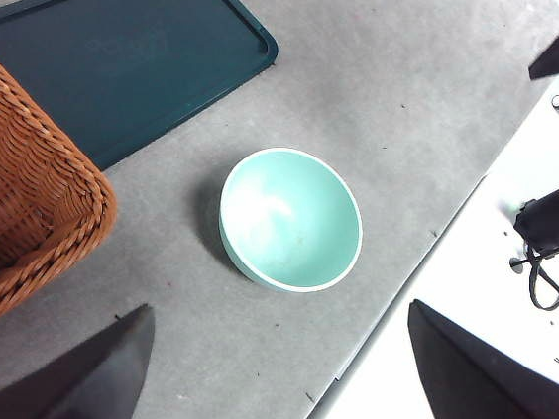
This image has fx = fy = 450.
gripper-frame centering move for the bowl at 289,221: right by 0.5 centimetres and down by 8.5 centimetres
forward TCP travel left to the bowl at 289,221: 27.4 centimetres
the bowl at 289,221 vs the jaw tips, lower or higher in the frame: higher
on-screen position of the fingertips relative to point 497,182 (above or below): below
